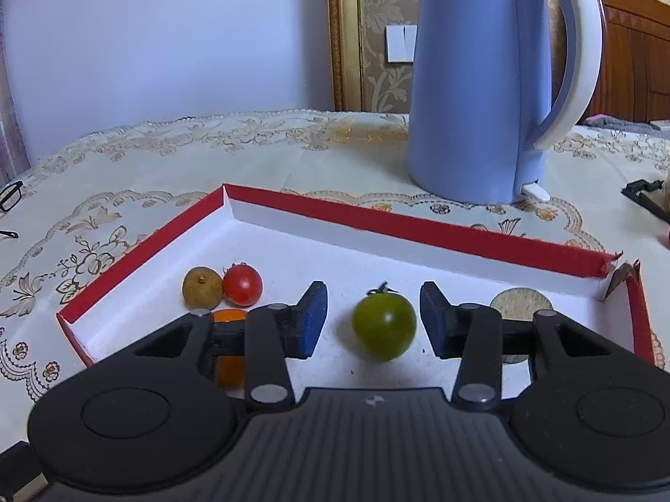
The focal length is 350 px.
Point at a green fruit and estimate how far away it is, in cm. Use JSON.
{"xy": [384, 322], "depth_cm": 16.6}
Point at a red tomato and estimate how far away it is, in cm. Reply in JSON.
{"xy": [242, 281], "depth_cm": 20.3}
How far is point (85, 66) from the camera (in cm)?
75.2
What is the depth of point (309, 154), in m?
0.43
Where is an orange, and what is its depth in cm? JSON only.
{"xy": [229, 375], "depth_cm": 13.9}
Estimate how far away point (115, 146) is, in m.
0.53
